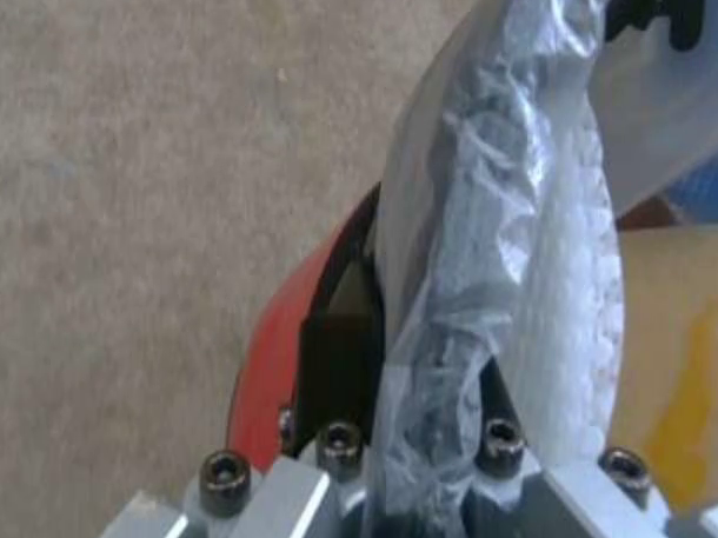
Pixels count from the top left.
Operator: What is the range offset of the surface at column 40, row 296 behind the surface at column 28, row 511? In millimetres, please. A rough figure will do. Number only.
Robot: 72
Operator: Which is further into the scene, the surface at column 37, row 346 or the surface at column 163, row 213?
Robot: surface at column 163, row 213
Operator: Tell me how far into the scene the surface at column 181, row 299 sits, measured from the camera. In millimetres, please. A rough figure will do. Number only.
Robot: 495
